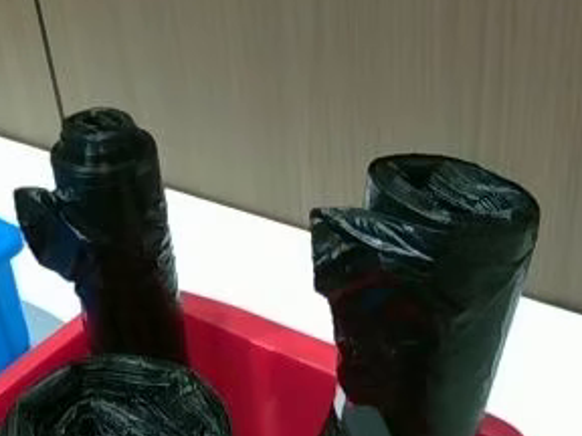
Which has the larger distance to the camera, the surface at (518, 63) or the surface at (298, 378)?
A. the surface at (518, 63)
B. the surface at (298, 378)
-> A. the surface at (518, 63)
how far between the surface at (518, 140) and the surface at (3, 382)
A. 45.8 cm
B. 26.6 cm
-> B. 26.6 cm
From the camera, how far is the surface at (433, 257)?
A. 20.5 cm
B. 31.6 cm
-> A. 20.5 cm
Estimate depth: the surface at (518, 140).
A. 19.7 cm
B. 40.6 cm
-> B. 40.6 cm
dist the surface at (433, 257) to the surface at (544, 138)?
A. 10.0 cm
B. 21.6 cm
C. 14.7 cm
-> B. 21.6 cm
